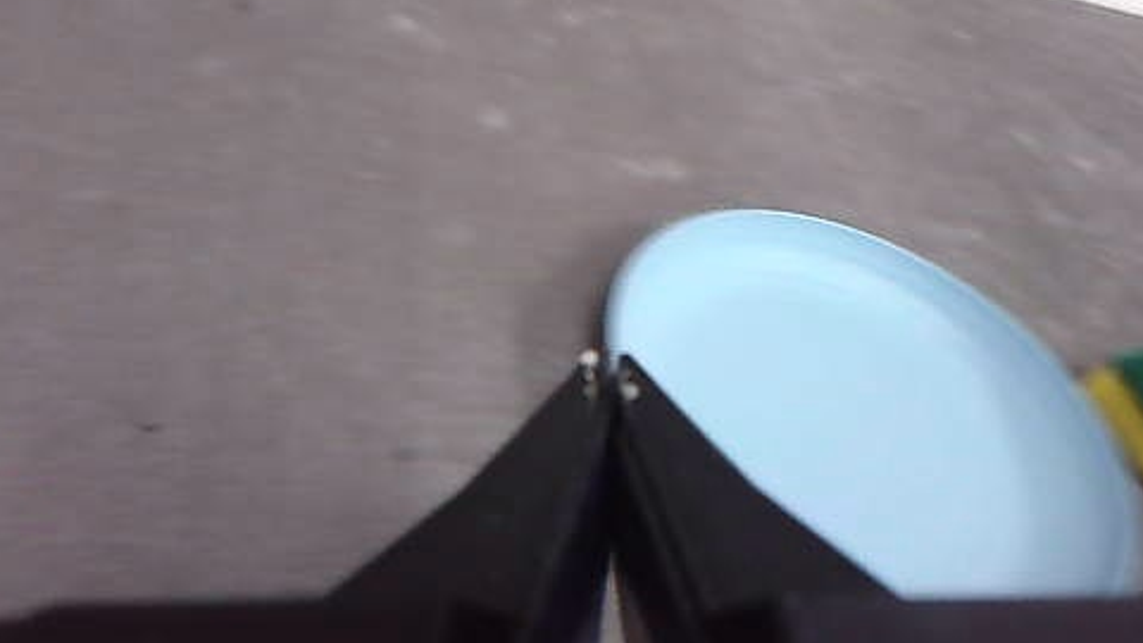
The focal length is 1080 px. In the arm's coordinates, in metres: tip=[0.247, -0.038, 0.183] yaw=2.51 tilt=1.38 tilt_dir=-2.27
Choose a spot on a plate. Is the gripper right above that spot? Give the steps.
Plate: pixel (872, 420)
Spot straight below the gripper: below the image
Offset right in the image ≈ 0.159 m
Offset up in the image ≈ 0.207 m
Image right, in the arm's axes = (cos(yaw), sin(yaw)) = (cos(2.51), sin(2.51)) = (-0.807, 0.590)
Image up, in the arm's axes = (-sin(yaw), cos(yaw)) = (-0.590, -0.807)
Move = offset right × image right + offset up × image up = 0.159 × (-0.807, 0.590) + 0.207 × (-0.590, -0.807) = (-0.250, -0.073) m
New position = tip + move = (0.247, -0.038) + (-0.250, -0.073) = (-0.003, -0.111) m
Distance to move = √((-0.250)² + (-0.073)²) = 0.260 m
Lined up (within 0.02 m)? 0.260 ≥ 0.02, so no
